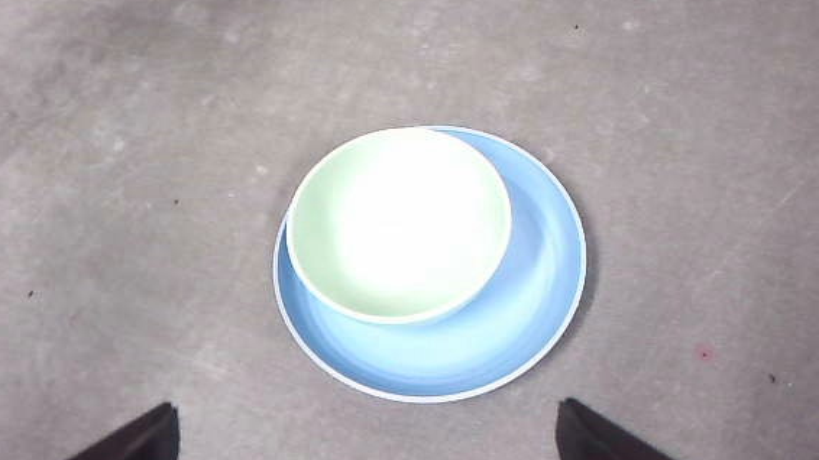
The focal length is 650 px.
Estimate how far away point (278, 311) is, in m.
0.444
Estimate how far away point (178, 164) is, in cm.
51.2
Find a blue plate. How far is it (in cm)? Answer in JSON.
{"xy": [453, 358], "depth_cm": 40.8}
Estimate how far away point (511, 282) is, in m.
0.430
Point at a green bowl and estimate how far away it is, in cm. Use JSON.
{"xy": [400, 217], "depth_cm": 46.1}
